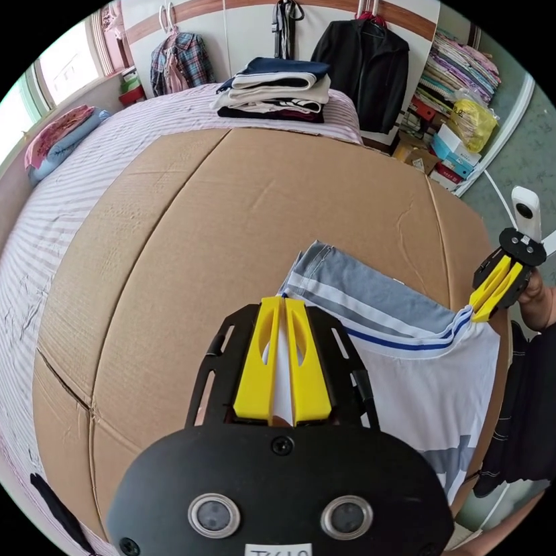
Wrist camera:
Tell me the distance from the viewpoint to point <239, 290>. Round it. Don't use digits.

Thirty-three centimetres

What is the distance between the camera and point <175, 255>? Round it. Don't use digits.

Thirty-six centimetres

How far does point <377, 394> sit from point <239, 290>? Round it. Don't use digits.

Thirty centimetres

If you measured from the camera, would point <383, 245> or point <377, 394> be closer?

Point <377, 394>

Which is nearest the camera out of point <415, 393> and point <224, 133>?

Point <415, 393>

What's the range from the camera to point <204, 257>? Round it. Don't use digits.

Thirty-six centimetres

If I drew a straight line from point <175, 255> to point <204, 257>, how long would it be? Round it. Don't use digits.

Seven centimetres

